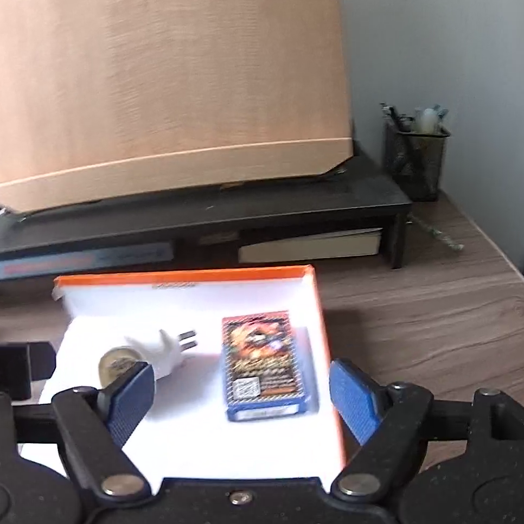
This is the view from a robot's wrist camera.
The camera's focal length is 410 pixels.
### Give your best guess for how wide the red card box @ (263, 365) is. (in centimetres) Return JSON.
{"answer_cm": 5.6}

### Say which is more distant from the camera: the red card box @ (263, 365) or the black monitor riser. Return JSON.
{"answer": "black monitor riser"}

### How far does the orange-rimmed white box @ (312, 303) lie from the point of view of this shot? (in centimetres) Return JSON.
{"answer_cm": 30.0}

